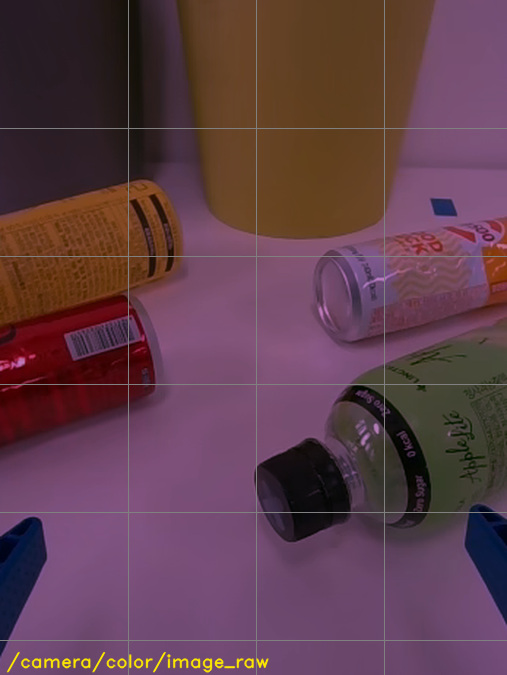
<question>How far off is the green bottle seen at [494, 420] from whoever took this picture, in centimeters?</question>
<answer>20.0 centimetres.</answer>
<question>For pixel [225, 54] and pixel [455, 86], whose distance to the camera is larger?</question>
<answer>Pixel [455, 86].</answer>
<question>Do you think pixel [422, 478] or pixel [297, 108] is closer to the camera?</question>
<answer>Pixel [422, 478].</answer>
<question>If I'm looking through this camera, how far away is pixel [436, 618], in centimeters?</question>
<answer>19.7 centimetres.</answer>
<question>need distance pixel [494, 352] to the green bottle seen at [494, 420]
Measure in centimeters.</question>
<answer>3.0 centimetres.</answer>
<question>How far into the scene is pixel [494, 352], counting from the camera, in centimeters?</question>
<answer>21.8 centimetres.</answer>
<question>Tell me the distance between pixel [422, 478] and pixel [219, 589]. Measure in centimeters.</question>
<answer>8.4 centimetres.</answer>
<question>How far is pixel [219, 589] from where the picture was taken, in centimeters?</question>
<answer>20.7 centimetres.</answer>
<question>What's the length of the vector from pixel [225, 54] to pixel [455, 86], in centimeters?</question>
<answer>26.5 centimetres.</answer>
